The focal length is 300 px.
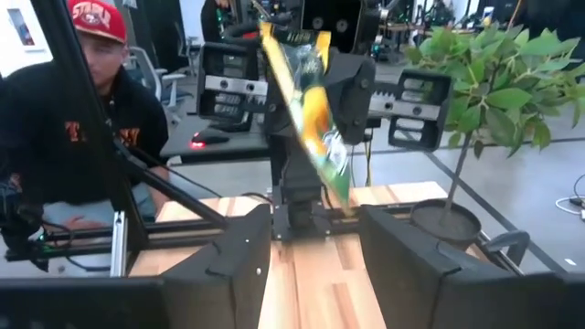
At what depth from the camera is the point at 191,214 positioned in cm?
74.6

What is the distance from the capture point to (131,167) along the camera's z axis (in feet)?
1.82

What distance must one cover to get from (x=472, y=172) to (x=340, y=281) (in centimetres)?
251.6

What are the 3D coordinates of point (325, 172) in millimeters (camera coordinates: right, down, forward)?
(13, 2, 109)

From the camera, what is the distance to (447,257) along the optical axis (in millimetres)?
66

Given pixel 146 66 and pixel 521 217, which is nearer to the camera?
pixel 521 217

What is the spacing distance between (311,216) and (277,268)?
138 millimetres

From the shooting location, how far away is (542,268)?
1635mm

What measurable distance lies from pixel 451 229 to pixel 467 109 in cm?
24.6

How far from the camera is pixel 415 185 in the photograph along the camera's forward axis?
2.750ft

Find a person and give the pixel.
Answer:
(55, 120)

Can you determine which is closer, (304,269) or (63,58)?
(63,58)

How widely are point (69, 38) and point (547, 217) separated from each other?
104.41 inches

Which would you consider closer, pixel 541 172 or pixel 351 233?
pixel 351 233

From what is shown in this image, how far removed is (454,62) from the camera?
403 millimetres

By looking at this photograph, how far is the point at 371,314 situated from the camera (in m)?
0.49

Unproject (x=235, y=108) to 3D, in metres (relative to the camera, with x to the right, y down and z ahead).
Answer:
(-0.043, -0.046, 0.234)

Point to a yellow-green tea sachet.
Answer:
[311,120]

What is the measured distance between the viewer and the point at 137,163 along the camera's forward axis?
0.56 metres
